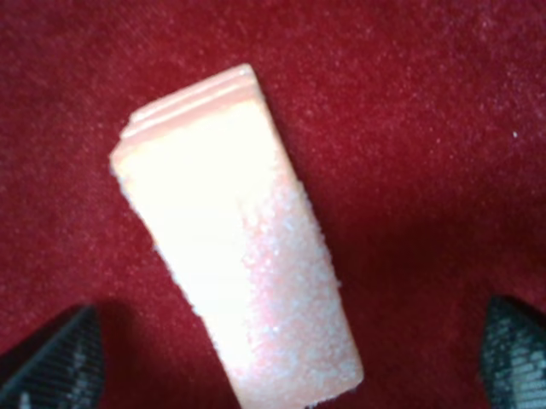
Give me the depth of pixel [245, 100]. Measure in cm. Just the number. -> 8.6
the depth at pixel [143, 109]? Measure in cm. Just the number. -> 11.1
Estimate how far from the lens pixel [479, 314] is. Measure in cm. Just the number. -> 14.7
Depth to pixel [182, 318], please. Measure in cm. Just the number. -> 13.7
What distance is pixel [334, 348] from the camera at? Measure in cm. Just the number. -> 10.4
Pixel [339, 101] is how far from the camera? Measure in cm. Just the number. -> 11.8
